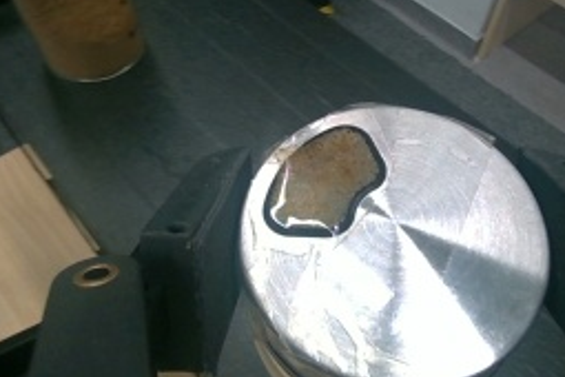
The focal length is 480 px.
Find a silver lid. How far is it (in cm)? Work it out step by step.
Position in the image: (397, 298)
Opposite edges: (242, 256), (548, 256)
Span in the image = 548 - 242 = 306 px
Real span: about 5.2 cm
Depth = focal length * real span / span in the image = 480 * 5.2 / 306 = 8.2 cm
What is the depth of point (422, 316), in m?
0.08
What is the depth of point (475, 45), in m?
1.88
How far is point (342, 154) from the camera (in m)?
0.09
